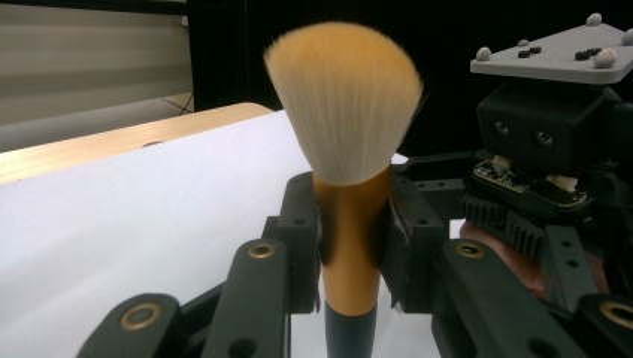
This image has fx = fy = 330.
<question>The brush near (351, 224) is less than 4 cm from camera, true? (yes/no)</question>
<answer>No</answer>
<question>Tell me the distance between the camera and the point at (205, 246). Use centimeters. A rough figure will do.</question>
<answer>27</answer>
<question>how far away is the point at (178, 114) from the camera in this shot
Use centimeters. A rough figure will do.</question>
<answer>192</answer>
<question>Tell me the distance between the camera and the point at (103, 221). Use centimeters. A rough figure will do.</question>
<answer>28</answer>
<question>In this picture, how far from the camera is the point at (188, 316) in centimeters? A rough figure will do.</question>
<answer>6</answer>
